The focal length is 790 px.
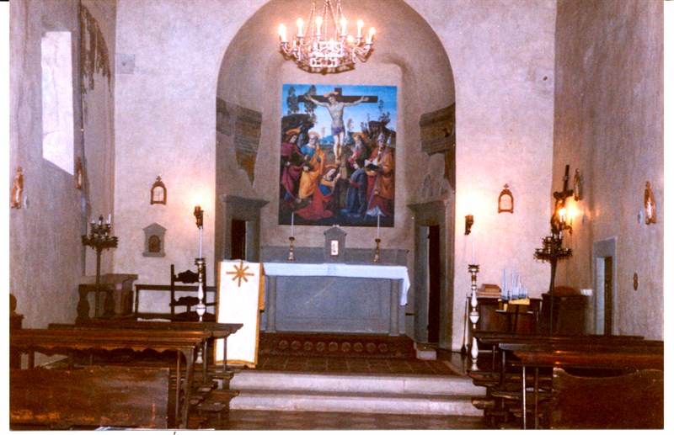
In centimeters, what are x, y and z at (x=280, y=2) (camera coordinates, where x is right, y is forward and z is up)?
(-91, 1263, 345)

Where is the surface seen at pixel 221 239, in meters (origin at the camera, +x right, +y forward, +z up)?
(-1.86, 12.76, -0.35)

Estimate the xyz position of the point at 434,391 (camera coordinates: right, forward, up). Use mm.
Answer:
(1095, 8883, -1963)

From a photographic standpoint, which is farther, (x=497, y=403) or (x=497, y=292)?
(x=497, y=292)

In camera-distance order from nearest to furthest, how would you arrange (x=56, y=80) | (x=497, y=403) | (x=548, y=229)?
(x=497, y=403) → (x=56, y=80) → (x=548, y=229)

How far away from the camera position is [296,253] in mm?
14062

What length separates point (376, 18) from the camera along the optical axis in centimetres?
1340

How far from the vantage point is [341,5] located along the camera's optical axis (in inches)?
522

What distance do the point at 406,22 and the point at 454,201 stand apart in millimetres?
3103

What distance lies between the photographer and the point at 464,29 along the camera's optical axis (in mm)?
12367

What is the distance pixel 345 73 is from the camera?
48.9 ft

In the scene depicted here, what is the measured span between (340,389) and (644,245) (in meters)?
3.63

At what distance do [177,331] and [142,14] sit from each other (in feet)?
23.7

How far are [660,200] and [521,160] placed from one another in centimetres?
479

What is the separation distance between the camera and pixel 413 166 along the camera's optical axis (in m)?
14.5

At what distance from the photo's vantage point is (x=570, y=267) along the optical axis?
11320 millimetres

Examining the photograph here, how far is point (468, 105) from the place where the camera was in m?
12.4

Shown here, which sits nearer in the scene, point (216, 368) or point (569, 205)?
point (216, 368)

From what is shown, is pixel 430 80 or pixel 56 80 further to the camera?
pixel 430 80

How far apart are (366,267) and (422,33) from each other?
4.05 metres

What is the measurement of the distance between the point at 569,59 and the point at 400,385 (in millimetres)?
5550

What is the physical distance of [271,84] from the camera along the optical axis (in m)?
14.7

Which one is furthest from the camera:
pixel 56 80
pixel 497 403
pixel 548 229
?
pixel 548 229
